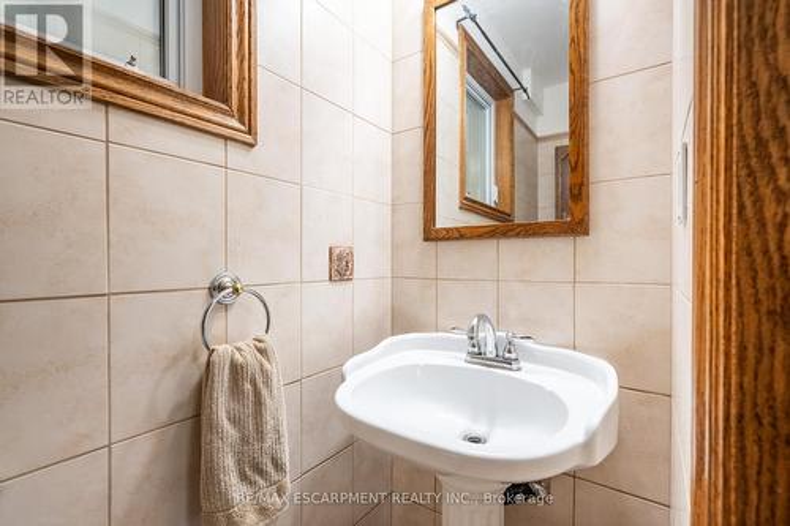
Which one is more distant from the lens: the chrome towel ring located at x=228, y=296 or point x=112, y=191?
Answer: The chrome towel ring located at x=228, y=296.
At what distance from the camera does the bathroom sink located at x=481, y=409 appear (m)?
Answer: 0.974 meters.
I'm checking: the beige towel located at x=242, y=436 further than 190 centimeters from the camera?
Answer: No.
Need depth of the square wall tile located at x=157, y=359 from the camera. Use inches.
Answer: 28.7 inches.
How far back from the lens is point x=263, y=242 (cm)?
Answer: 89.1 centimeters.
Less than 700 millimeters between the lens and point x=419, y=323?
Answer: No.
